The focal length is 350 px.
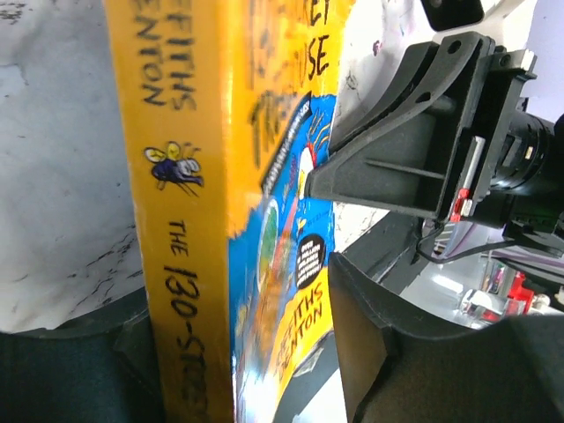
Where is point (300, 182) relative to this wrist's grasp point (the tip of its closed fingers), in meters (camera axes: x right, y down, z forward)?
(0.013, -0.033, 0.004)

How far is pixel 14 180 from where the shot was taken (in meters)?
0.103

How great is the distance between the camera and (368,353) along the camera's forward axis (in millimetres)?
80

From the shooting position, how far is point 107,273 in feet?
0.435

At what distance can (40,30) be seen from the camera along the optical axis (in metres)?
0.098

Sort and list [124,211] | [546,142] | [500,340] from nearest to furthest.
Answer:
[500,340] → [124,211] → [546,142]

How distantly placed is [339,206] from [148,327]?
0.609 ft

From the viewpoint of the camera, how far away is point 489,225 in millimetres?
389

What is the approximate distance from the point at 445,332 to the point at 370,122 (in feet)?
0.510

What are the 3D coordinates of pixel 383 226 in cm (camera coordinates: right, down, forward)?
(9.0, 1.0, 31.4)

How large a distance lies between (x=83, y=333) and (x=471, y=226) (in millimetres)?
590

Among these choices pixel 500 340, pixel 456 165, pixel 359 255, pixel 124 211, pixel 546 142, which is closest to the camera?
pixel 500 340

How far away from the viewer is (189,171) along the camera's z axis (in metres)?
0.061

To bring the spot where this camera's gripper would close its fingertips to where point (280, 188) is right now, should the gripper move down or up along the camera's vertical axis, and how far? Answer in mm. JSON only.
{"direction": "up", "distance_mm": 28}

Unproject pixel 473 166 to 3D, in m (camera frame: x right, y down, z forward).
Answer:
(0.104, -0.027, 0.190)

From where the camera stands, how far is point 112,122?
11.9cm

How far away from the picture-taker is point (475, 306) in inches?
28.06

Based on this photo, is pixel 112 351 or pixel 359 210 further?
pixel 359 210

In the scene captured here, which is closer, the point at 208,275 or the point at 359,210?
the point at 208,275

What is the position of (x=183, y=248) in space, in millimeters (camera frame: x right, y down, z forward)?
(-20, 6, 68)

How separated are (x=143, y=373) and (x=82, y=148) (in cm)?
7.8

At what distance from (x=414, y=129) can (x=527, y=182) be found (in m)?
0.101

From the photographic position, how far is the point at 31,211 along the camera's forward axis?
0.108 metres

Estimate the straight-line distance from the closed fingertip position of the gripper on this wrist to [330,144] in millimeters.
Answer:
83

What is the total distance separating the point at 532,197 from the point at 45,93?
1.001 ft

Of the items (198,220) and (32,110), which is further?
(32,110)

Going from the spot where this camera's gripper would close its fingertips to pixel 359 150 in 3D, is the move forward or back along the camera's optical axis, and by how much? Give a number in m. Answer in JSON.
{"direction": "forward", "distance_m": 0.030}
